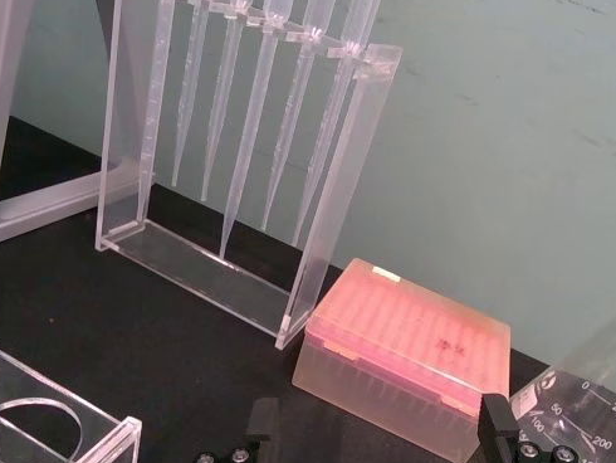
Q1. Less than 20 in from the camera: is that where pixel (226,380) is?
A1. Yes

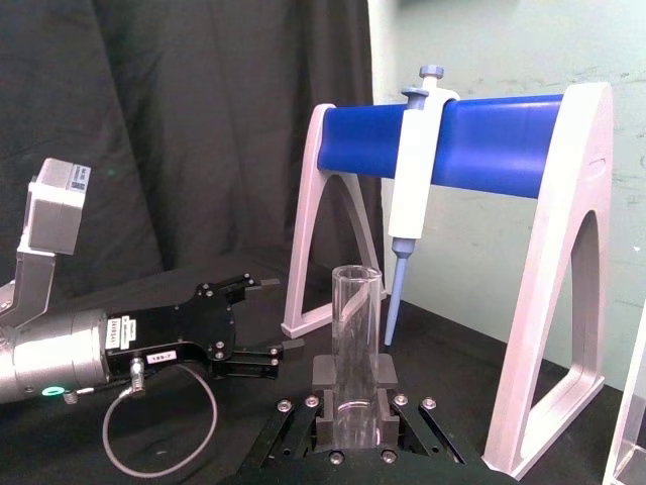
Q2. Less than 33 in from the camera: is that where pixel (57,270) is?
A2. Yes

